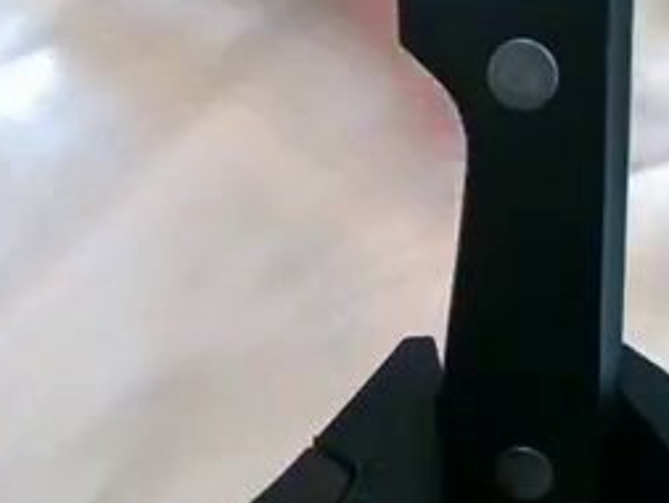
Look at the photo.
Say the depth of the spot at pixel (96,239).
A: 9 inches
B: 15 inches
C: 24 inches
Answer: A
Say the depth of the black riveted knife handle at (538,242).
A: 6 inches
B: 3 inches
Answer: B
What depth does the camera see the spot at pixel (215,279) at?
A: 1 inch
B: 10 inches
C: 5 inches
D: 3 inches
Answer: B
Estimate the camera's range to the spot at pixel (331,467).
A: 3 inches
B: 14 inches
C: 8 inches
D: 5 inches
Answer: A
Tell me whether the spot at pixel (379,403) is closer to the camera than the spot at pixel (167,115).
A: No
B: Yes
Answer: B
What is the depth value of the spot at pixel (635,207)?
A: 2 inches
B: 8 inches
C: 4 inches
D: 16 inches
Answer: D
what depth is the spot at pixel (196,403) at
A: 6 inches
B: 9 inches
Answer: B
